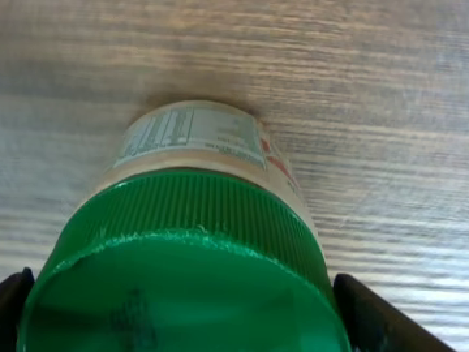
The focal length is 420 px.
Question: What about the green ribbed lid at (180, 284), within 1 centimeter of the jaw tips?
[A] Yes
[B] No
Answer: B

